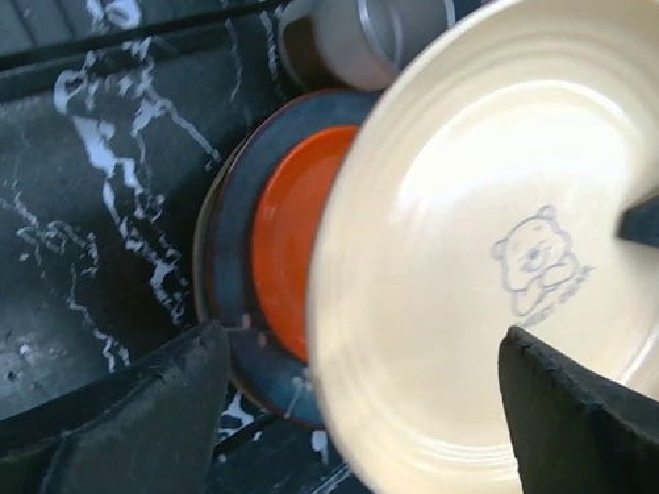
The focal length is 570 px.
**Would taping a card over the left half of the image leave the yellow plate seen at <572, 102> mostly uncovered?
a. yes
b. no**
a.

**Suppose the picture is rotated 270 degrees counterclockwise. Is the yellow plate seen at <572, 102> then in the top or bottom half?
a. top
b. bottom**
b.

